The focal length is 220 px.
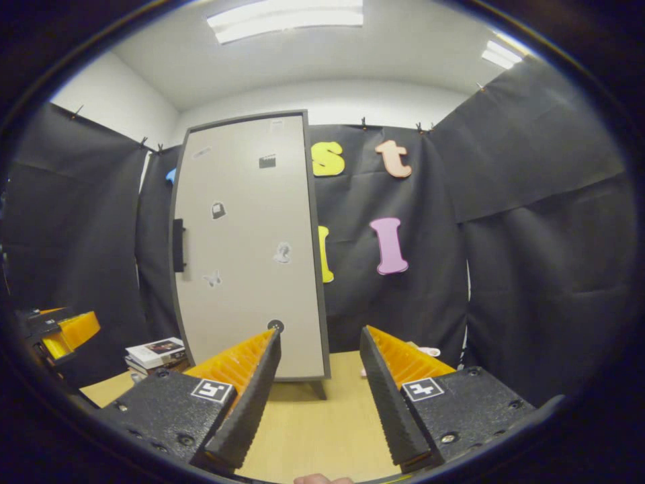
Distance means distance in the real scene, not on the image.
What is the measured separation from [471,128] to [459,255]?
27.49 inches

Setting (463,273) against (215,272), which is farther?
(463,273)

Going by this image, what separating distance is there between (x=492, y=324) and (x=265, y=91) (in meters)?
2.388

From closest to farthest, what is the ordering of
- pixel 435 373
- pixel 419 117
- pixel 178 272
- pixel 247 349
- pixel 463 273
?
pixel 435 373, pixel 247 349, pixel 178 272, pixel 463 273, pixel 419 117

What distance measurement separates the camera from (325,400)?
42.1 cm

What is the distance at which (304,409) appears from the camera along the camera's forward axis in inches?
14.92

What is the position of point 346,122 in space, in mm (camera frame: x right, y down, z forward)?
(152, -832, 1136)

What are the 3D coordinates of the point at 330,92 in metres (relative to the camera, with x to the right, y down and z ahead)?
(0.074, -1.282, 1.258)

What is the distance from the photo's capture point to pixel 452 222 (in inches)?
35.84

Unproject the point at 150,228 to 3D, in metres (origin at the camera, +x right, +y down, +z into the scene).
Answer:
(-0.849, -0.081, 0.820)

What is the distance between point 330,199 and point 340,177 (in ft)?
0.451

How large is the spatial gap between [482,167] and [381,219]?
1.863ft

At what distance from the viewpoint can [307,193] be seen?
41.9 cm

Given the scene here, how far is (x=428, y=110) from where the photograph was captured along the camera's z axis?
1.144 m

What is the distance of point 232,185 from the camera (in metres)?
0.408

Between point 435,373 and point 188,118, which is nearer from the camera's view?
point 435,373

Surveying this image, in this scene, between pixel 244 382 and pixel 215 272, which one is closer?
pixel 244 382

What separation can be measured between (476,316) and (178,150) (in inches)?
72.98

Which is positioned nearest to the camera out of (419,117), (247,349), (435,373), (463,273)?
(435,373)

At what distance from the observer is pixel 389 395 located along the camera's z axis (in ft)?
0.230

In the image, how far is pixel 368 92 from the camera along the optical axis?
47.82 inches

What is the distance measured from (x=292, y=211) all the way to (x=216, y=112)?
68.08 inches

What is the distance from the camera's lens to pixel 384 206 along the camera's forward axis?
0.965 m
